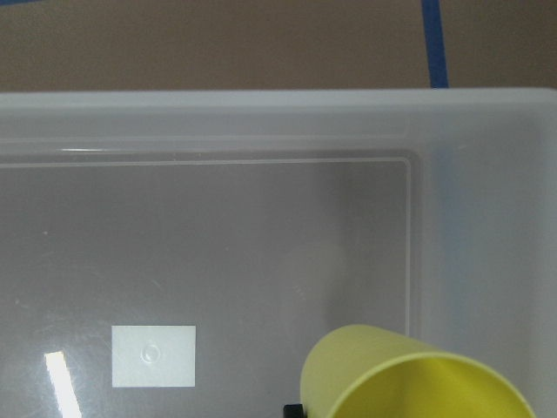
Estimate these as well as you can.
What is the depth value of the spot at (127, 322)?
8.6 inches
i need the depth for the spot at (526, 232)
6.3 inches
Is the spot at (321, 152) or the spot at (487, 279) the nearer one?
the spot at (487, 279)
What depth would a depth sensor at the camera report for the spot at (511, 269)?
6.6 inches
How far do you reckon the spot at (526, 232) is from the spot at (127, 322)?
7.7 inches
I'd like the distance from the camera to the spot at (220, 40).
8.2 inches
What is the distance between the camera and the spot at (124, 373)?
8.7 inches
